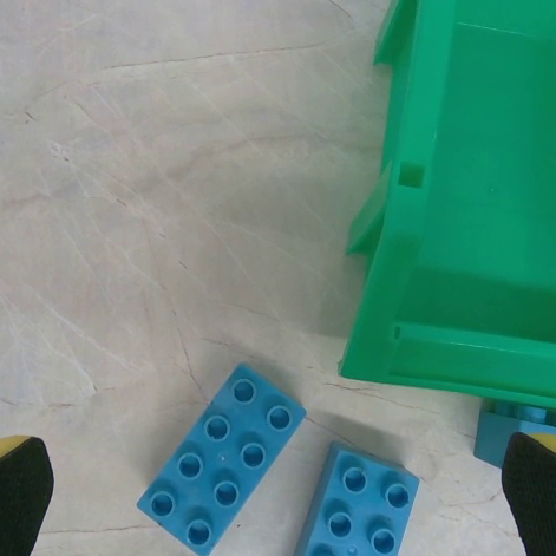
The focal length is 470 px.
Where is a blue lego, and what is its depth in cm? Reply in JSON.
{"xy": [230, 447], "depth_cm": 16.8}
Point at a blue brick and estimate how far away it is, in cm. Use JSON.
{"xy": [501, 418], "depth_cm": 17.2}
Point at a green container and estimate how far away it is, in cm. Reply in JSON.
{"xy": [504, 230], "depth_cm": 20.1}
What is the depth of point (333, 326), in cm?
19.5
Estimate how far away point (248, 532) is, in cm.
18.2
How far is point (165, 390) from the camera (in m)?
0.190
